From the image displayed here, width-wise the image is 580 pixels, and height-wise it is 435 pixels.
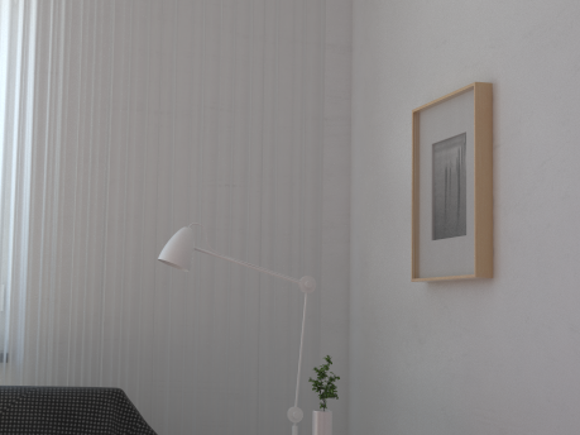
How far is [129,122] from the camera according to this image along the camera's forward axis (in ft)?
12.6

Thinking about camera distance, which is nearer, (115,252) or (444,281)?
(444,281)

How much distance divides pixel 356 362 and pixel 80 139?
124 centimetres

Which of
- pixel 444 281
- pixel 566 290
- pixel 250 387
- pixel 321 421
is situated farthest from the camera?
pixel 250 387

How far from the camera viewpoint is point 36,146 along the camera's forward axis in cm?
373

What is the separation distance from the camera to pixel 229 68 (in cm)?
394

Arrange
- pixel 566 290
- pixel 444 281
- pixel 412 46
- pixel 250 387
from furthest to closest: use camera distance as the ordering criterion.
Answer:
pixel 250 387, pixel 412 46, pixel 444 281, pixel 566 290

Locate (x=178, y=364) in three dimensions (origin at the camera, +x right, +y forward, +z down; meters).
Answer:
(-0.38, 3.80, 0.50)

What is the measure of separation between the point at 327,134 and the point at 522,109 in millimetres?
1282

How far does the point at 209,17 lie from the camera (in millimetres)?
3957

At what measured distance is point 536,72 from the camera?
2853 mm

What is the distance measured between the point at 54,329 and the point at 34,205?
16.6 inches

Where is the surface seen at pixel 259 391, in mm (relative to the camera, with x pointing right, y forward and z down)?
(-107, 3908, 602)

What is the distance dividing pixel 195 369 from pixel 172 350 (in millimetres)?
101

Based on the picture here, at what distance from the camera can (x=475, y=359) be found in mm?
3109

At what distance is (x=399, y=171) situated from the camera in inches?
145

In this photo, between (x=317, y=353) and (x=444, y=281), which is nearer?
(x=444, y=281)

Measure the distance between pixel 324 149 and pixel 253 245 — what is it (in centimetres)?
47

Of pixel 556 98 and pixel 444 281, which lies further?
pixel 444 281

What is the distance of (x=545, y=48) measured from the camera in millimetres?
2817

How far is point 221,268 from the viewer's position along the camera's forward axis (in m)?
3.88

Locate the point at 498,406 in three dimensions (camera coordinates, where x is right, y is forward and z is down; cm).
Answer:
(53, 297, 49)

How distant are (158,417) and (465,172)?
1.38m
